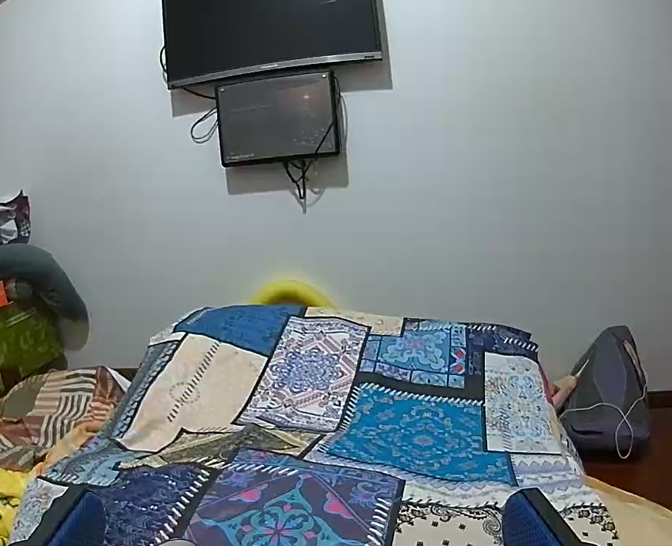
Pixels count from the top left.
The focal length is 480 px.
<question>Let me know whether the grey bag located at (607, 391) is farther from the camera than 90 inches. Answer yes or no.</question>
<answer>No</answer>
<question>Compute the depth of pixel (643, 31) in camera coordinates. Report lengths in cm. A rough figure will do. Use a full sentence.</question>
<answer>In this image, the depth of pixel (643, 31) is roughly 133 centimetres.</answer>
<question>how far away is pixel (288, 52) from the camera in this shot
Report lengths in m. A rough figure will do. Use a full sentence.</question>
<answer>Pixel (288, 52) is at a depth of 1.45 metres.</answer>
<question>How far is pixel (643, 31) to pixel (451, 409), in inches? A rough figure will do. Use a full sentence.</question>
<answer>The distance from pixel (643, 31) to pixel (451, 409) is 64 inches.</answer>
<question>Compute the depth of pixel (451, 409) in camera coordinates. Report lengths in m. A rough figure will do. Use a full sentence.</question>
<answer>In camera coordinates, pixel (451, 409) has a depth of 0.75 metres.</answer>
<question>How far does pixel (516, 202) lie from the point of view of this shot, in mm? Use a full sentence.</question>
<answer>The camera sees pixel (516, 202) at a depth of 1535 millimetres.</answer>
